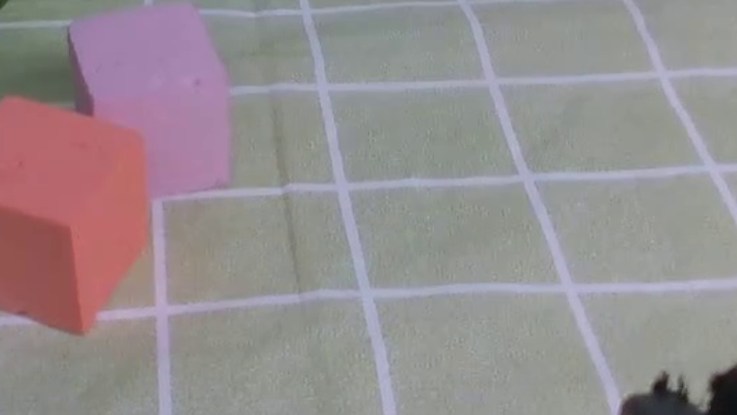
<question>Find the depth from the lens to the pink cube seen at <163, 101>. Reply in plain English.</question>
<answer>The camera sees the pink cube seen at <163, 101> at a depth of 11.4 in.</answer>
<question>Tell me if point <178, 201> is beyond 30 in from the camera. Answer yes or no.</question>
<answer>No.</answer>
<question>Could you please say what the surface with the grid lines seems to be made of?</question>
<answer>It looks like fabric.</answer>
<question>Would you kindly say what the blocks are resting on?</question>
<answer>The blocks are resting on a pale greenish surface marked with a grid of white lines.</answer>
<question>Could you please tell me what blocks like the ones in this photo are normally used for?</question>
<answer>Blocks like these are normally used for stacking, building or play.</answer>
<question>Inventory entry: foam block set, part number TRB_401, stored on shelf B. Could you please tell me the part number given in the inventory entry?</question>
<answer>The part number is TRB_401.</answer>
